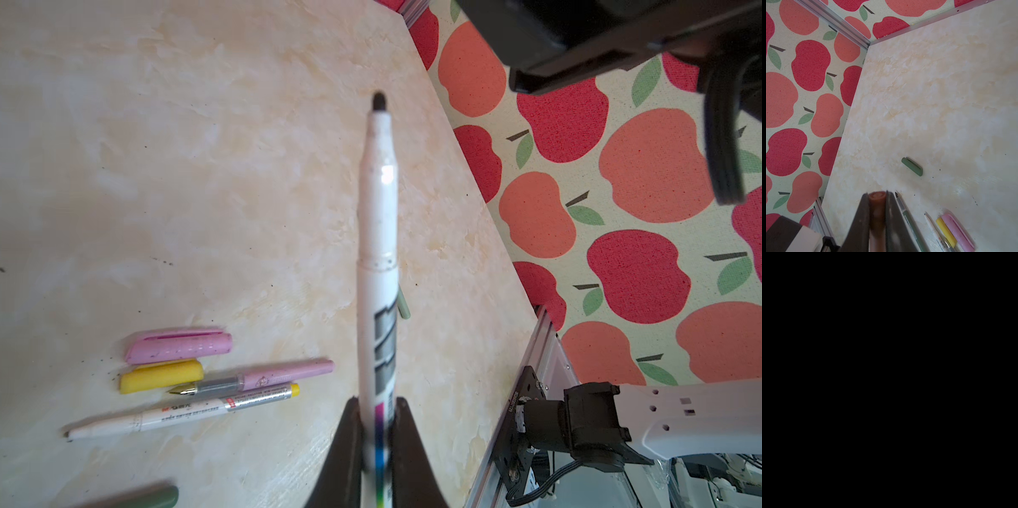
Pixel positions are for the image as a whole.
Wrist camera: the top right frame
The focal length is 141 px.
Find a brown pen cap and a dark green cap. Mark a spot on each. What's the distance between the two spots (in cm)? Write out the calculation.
Brown pen cap: pixel (877, 196), depth ≈ 8.5 cm
Dark green cap: pixel (911, 167), depth ≈ 32.4 cm
Gap across the image ≈ 9.9 cm
Depth gap = 32.4 − 8.5 = 23.9 cm
Total distance = √(gap across the image² + depth gap²) = √(9.9² + 23.9²) = 25.9 cm
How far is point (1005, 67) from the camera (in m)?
0.245
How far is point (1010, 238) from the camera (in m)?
0.196
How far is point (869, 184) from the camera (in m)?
0.429
